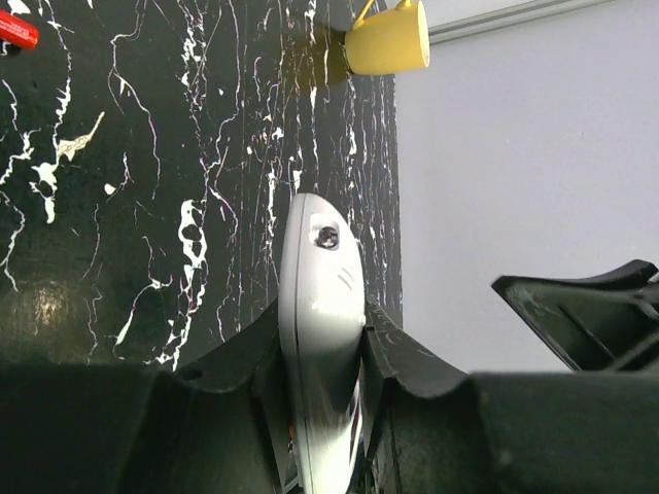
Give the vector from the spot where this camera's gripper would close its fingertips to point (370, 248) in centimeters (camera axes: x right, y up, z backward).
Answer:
(6.0, 2.3, -45.1)

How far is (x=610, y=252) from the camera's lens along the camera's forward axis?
69.0cm

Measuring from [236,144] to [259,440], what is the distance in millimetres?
271

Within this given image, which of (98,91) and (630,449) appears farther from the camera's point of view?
(98,91)

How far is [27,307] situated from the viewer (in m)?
0.17

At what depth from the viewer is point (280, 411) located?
0.09 metres

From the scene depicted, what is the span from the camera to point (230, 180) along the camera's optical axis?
296 millimetres

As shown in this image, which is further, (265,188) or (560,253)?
(560,253)

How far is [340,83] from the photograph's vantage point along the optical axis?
519 millimetres

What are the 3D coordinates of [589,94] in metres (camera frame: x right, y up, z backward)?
(0.474, 0.287, -0.728)

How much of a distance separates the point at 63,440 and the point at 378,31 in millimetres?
573

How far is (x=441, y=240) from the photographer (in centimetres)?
80.4

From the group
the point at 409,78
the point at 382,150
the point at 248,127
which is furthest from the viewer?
the point at 409,78

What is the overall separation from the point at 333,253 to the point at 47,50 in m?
0.18

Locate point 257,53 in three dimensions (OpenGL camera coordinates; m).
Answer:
(-0.062, 0.169, -0.340)

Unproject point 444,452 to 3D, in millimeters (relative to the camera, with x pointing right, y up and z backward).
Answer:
(13, -22, -44)

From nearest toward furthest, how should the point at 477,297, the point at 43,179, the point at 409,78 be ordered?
1. the point at 43,179
2. the point at 477,297
3. the point at 409,78

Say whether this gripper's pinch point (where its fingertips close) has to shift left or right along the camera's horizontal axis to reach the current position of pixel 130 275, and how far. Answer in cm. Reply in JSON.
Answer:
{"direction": "left", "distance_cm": 10.5}

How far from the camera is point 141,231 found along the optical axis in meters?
0.22

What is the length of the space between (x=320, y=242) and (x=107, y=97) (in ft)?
0.57

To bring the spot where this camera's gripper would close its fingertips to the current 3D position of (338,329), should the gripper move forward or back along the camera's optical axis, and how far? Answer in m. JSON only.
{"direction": "back", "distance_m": 0.058}

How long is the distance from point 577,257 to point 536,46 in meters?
0.41

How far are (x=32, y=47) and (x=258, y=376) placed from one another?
0.18m

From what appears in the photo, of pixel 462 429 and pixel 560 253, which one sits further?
pixel 560 253

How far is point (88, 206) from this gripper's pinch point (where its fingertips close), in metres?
0.13

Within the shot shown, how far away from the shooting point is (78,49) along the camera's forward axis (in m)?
0.19

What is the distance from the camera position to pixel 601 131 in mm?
714
